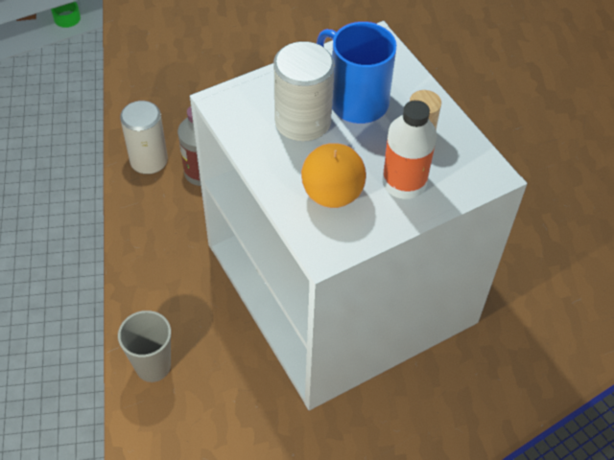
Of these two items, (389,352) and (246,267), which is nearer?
(389,352)

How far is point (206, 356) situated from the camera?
4.551 ft

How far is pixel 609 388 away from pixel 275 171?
617 millimetres

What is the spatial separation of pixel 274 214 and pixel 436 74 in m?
0.751

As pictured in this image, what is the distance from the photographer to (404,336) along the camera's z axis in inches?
51.73

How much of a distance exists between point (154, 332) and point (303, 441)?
0.271m

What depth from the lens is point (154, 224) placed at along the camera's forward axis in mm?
1526

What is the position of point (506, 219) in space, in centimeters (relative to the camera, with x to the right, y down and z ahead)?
(26.0, -1.3, 118.8)

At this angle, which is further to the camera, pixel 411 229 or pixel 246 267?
pixel 246 267

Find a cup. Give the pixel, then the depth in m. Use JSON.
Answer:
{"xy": [147, 340], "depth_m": 1.361}

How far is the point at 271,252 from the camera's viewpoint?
4.191 ft

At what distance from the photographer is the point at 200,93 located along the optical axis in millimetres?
1215

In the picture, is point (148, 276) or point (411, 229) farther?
point (148, 276)

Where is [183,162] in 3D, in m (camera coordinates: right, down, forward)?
(-0.210, -0.115, 1.547)

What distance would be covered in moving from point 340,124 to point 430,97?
0.126 meters

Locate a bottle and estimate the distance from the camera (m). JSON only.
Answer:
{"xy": [409, 151], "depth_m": 1.048}

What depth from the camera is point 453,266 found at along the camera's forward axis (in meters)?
1.215

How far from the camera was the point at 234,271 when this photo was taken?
4.792ft

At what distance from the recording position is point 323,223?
3.599 feet
